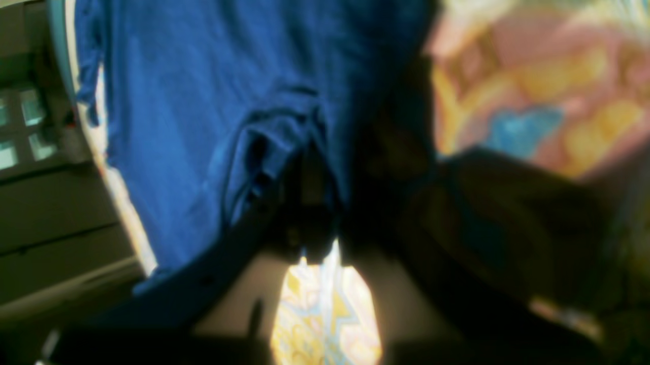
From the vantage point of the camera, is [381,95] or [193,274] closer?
[193,274]

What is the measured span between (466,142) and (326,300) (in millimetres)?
114

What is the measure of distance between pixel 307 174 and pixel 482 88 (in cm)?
5.6

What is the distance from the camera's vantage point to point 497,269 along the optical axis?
8.5 cm

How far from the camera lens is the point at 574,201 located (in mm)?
67

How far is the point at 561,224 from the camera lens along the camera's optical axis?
0.07m

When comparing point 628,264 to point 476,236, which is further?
point 476,236

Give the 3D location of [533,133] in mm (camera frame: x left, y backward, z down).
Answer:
(-52, -69, -12)

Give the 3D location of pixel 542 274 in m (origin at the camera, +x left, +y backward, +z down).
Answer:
(-0.060, -0.077, 0.026)

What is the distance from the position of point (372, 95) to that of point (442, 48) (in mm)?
23

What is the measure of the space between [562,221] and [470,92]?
41mm

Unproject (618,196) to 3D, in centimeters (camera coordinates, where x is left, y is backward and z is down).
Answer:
(-6.6, -6.1, 0.3)

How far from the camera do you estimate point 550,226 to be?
0.07 metres

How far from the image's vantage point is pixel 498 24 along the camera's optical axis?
2.65 inches

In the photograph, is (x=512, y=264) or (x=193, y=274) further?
(x=512, y=264)

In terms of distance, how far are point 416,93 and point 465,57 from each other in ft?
0.05

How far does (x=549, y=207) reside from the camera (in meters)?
0.07

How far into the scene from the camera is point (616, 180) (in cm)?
6.1

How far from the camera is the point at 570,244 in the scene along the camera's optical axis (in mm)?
71

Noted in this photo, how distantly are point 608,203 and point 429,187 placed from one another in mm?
43

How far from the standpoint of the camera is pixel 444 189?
0.09 meters
